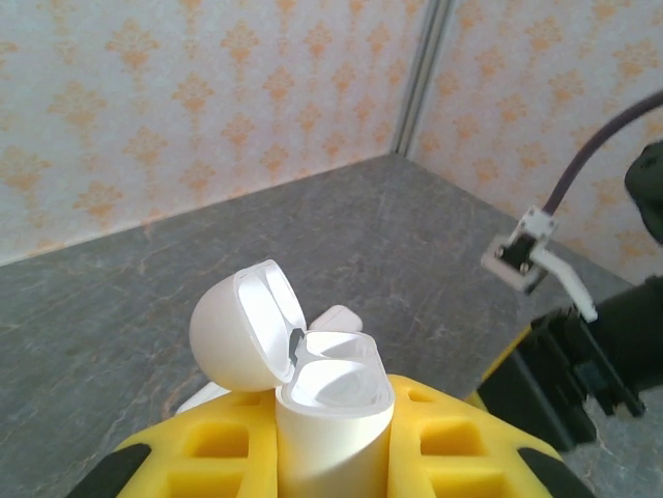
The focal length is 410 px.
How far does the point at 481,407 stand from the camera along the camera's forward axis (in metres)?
0.246

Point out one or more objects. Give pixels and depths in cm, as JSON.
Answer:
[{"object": "open white case", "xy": [334, 399], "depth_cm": 7.0}]

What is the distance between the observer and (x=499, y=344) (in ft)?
1.601

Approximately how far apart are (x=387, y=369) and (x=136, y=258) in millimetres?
334

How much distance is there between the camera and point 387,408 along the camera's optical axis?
2.61 inches

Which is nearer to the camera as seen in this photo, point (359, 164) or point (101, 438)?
point (101, 438)

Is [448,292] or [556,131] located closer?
[448,292]

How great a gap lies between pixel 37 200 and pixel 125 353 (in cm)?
23.1

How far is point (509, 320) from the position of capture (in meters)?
0.524

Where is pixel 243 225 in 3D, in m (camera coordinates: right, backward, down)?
(-0.121, -0.597, -0.035)

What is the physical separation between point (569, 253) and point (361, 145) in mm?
437

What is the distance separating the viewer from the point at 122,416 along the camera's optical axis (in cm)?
35.3

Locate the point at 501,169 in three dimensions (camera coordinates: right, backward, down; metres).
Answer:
(0.340, -0.786, -0.155)

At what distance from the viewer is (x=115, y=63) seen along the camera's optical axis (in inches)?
18.21

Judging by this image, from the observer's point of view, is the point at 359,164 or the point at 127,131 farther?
the point at 359,164

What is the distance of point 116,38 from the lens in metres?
0.450

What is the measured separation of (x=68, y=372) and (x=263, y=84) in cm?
45.7

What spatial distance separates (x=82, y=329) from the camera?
0.415 metres
